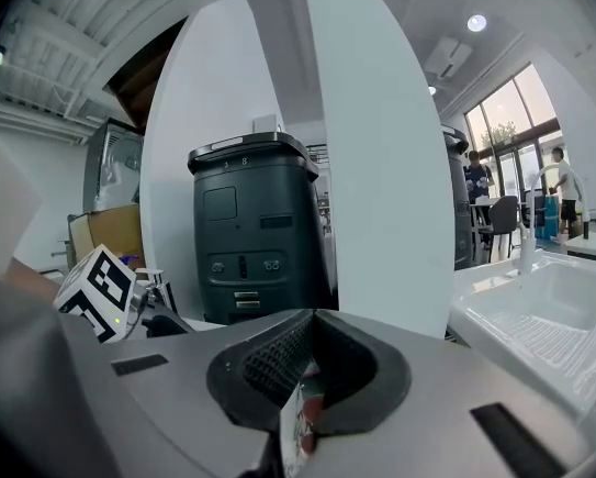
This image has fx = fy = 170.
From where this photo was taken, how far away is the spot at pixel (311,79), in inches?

134.0 inches

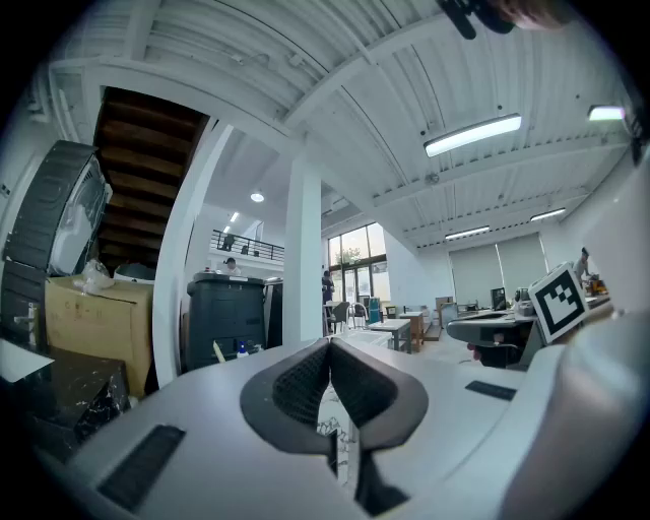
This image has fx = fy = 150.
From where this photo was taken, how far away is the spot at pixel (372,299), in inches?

194.0 inches

